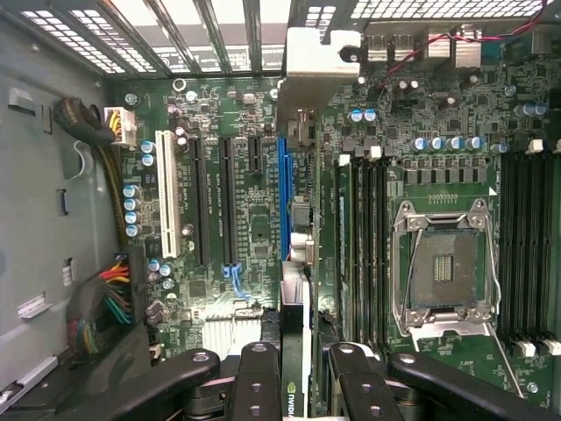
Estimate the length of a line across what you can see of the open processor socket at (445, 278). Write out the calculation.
True span ~ 8.6 cm
Endpoints: (443, 213), (447, 330)
Span in pixels = sqrt((447 - 443)**2 + (330 - 213)**2) = 117 px
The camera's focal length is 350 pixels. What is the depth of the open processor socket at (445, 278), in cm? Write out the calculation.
Distance = focal length * true span / span in pixels = 350 * 8.6 / 117 = 25.7 cm
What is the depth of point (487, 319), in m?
0.260
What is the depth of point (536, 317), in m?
0.263
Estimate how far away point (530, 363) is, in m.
0.269
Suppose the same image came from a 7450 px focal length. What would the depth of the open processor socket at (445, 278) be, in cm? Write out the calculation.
Distance = focal length * true span / span in pixels = 7450 * 8.6 / 117 = 547.6 cm
